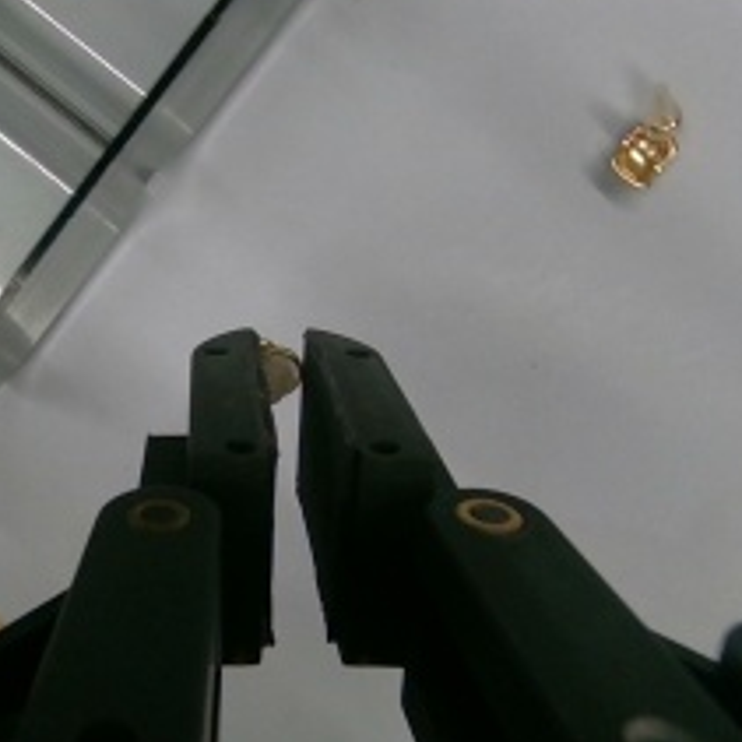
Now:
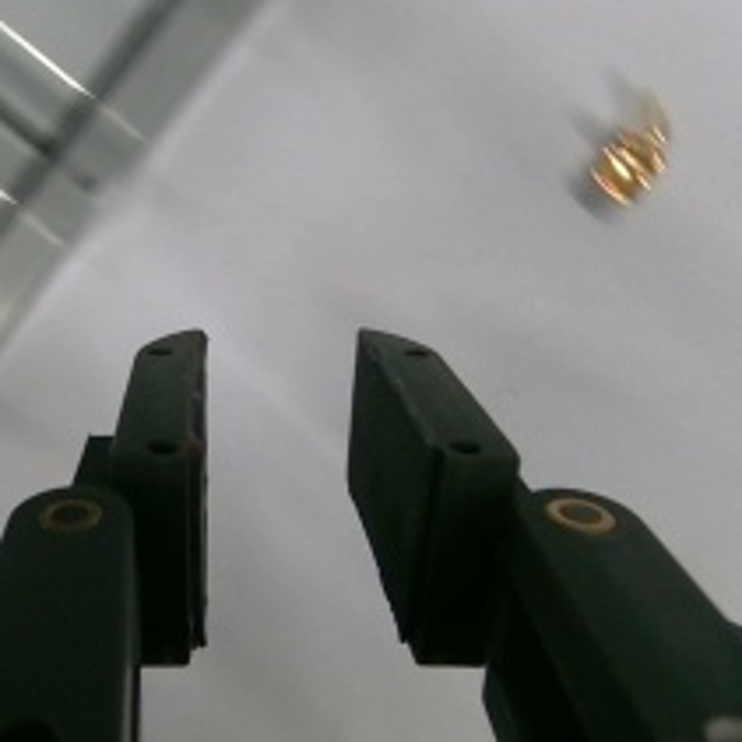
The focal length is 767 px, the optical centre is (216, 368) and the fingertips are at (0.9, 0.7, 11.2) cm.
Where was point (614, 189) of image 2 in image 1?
[630, 175]
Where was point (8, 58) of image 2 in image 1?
[68, 58]
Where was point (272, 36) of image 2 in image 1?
[309, 35]
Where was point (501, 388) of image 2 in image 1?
[523, 362]
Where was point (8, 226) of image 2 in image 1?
[70, 215]
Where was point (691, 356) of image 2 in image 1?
[700, 332]
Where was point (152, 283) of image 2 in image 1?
[196, 265]
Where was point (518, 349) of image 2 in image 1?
[539, 326]
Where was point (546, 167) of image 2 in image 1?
[565, 154]
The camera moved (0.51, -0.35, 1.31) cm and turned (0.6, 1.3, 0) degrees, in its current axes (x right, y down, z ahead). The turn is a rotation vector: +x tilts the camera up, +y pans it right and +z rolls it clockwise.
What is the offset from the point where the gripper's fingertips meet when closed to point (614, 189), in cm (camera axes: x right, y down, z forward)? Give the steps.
Match in image 1: (630, 175)
Lens distortion: small
Corrected for the turn = (630, 175) rotated by (-0.6, -1.3, 0) degrees = (607, 186)
Disparity in x = 607 - 614 = -7 px, too small to triangulate
Estimated depth ≈ 14.0 cm
Right of the camera = (x - centre x) · depth / focal length = (614 - 216) · 14.0 / 767 = 7.3 cm
Down from the camera = (y - centre y) · depth / focal length = (189 - 368) · 14.0 / 767 = -3.3 cm
Offset = (right, down, depth) - fingertips = (7.3, -3.3, 14.0) - (0.9, 0.7, 11.2) = (6.4, -4.0, 2.8) cm
Between the fingers? no
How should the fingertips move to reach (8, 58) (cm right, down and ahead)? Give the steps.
Match in image 1: (68, 58)
Lens distortion: small
Corrected for the turn = (68, 58) rotated by (-0.6, -1.3, 0) degrees = (51, 66)
Disparity in x = 51 - 8 = 43 px
Pixels from centre = 51 - 216 = -165 px
Depth = (focal length · move right - pixels from centre · move ahead) / disparity = (767 · 0.51 - (-165) · 1.31) / 43 = (391.17 - (-216.15)) / 43 = 607.32 / 43 = 14.1 cm
Right of the camera = (x - centre x) · depth / focal length = (8 - 216) · 14.1 / 767 = -3.8 cm
Down from the camera = (y - centre y) · depth / focal length = (58 - 368) · 14.1 / 767 = -5.7 cm
Offset = (right, down, depth) - fingertips = (-3.8, -5.7, 14.1) - (0.9, 0.7, 11.2) = (-4.7, -6.4, 2.9) cm
Between the fingers? no
